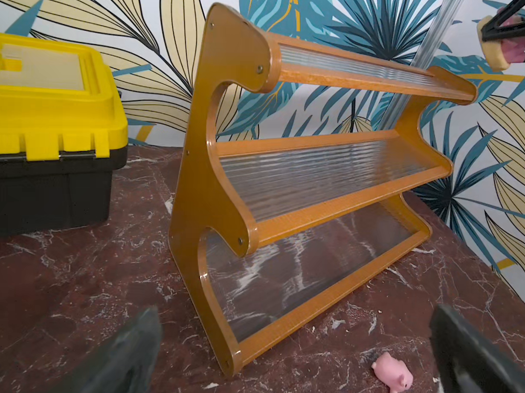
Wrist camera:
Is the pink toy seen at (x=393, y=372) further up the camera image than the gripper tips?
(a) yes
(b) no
(b)
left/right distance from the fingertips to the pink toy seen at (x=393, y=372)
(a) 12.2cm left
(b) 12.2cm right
(b)
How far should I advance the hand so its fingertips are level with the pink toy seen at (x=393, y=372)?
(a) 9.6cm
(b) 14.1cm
(b)
